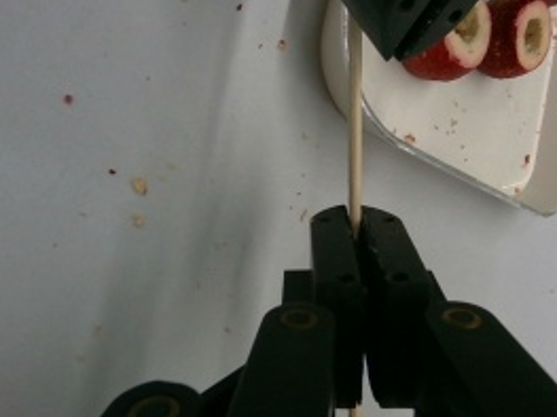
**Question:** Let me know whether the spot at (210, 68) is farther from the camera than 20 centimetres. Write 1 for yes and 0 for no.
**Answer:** 0

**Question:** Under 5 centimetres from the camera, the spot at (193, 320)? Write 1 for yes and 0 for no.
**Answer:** 0

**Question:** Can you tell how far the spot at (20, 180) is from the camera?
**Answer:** It's 9.5 centimetres away.

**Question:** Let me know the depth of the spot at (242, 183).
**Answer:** It's 12.4 centimetres away.

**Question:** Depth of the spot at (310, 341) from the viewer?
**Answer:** The camera is 6.1 centimetres from the spot at (310, 341).

